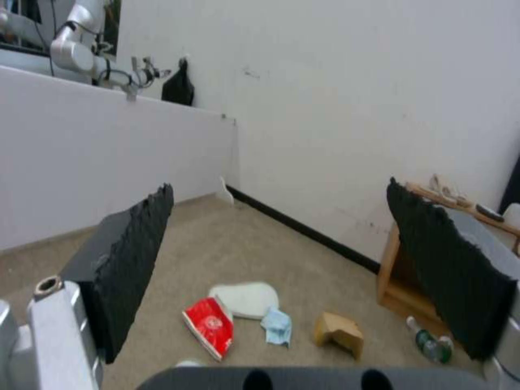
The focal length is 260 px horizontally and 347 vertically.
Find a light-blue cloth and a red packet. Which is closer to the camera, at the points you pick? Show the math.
Light-blue cloth: at (277, 324), depth ≈ 85.1 cm
Red packet: at (208, 318), depth ≈ 76.7 cm
Depths: 76.7 < 85.1
Closer to the camera: red packet
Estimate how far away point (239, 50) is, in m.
1.776
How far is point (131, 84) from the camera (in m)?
1.360
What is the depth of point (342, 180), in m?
1.559
